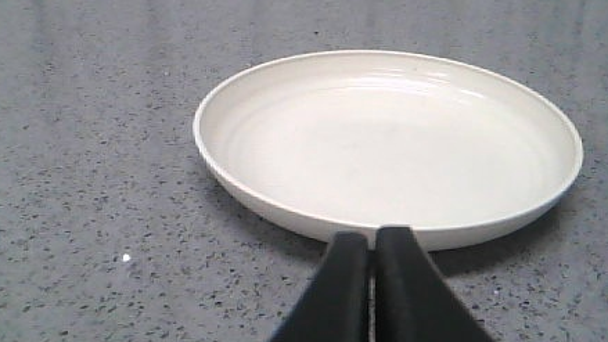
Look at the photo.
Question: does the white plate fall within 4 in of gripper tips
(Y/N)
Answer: N

